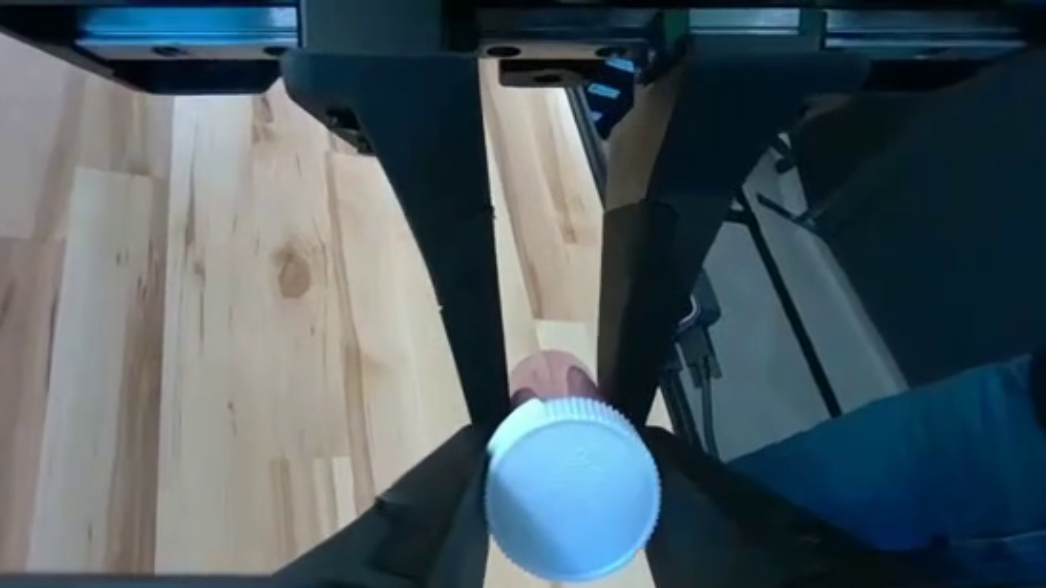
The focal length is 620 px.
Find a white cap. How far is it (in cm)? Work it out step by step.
Location: (518, 501)
Edges: (572, 398), (572, 581)
Size in the image = 581 - 398 = 183 px
Real size: about 2.7 cm
Depth = focal length * real size / size in the image = 620 * 2.7 / 183 = 9.1 cm
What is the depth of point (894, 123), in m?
2.019
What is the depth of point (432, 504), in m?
0.074
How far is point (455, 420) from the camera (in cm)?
36.0
